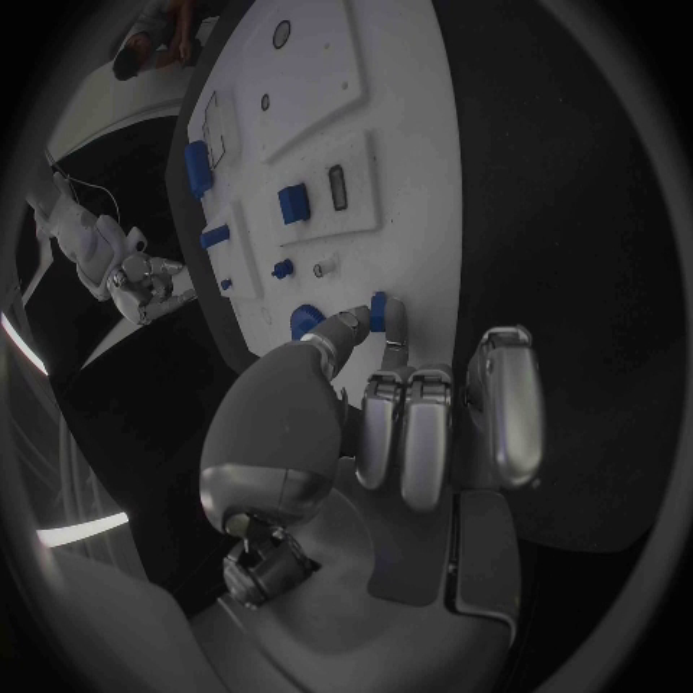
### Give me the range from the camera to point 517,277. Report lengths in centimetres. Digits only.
8.4

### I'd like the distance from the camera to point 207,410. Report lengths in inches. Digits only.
41.4

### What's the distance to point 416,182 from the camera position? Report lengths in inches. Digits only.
3.6

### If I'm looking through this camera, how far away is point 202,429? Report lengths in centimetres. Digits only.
100.1

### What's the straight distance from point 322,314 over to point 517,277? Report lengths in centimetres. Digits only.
16.1

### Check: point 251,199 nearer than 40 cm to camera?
yes

